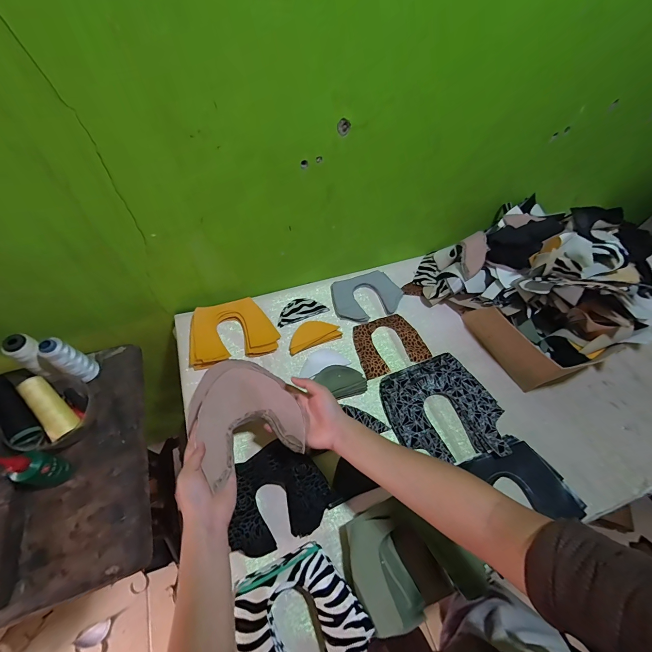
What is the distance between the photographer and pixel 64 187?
15.83 inches

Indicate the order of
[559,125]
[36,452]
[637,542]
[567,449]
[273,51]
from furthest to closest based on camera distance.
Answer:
[637,542], [559,125], [567,449], [36,452], [273,51]

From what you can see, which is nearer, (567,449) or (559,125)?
(567,449)

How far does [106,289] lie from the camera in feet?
1.87

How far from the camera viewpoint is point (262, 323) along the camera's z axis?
658 millimetres

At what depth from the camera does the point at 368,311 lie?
2.278 ft

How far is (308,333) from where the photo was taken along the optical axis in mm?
648

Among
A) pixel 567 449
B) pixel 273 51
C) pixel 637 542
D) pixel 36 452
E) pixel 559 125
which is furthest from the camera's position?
pixel 637 542

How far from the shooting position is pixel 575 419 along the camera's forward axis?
58.4 centimetres

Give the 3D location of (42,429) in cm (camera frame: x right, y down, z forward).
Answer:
(-44.3, 16.1, 48.7)

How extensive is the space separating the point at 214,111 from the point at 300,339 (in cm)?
39.9

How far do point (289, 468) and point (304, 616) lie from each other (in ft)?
0.62

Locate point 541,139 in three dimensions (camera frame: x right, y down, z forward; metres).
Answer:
(0.488, -0.423, 0.706)

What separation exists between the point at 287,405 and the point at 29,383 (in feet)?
1.36

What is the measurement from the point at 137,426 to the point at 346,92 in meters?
0.63

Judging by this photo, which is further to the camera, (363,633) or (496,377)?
(496,377)

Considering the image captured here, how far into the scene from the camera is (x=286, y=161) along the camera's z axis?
18.82 inches

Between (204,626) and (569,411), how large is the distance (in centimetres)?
65.9

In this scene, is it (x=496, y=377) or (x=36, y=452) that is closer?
(x=36, y=452)

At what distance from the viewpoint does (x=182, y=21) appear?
0.32 meters

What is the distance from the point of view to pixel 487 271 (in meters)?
0.66

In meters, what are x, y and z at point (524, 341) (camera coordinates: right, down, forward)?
(0.352, 0.027, 0.552)

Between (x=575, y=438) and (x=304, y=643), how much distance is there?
55.1 cm
